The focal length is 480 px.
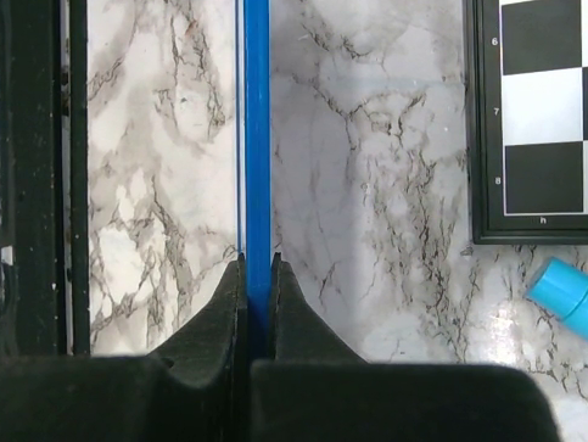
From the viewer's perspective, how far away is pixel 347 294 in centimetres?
30.1

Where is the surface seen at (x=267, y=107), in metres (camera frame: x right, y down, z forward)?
(-0.006, -0.025, 0.107)

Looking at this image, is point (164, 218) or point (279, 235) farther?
point (164, 218)

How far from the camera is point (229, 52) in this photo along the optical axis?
315 mm

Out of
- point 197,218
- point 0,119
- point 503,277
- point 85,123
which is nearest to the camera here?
point 503,277

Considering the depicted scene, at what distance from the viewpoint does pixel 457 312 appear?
0.28 m

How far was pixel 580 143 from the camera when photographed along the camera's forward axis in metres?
0.23

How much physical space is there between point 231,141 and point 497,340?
20.4 centimetres

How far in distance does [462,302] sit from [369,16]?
0.581ft

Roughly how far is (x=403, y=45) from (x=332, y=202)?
0.10 m

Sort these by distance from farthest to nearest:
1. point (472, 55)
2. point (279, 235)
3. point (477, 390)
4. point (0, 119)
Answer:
point (0, 119)
point (279, 235)
point (472, 55)
point (477, 390)

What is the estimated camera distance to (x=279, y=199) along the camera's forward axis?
311 mm

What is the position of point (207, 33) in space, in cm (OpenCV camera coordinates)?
(-5.9, -12.7, 32.0)

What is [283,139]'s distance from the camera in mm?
307

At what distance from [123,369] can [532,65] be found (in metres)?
0.26

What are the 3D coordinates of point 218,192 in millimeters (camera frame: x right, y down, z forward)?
(-52, -19, 326)

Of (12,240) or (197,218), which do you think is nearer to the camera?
(197,218)

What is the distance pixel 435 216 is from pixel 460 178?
0.03 meters

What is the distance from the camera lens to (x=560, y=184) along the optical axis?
23.8cm

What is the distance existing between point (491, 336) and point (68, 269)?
317 mm

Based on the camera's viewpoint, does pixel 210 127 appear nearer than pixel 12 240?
Yes

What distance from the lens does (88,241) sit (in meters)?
0.37

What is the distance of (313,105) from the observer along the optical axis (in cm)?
29.9
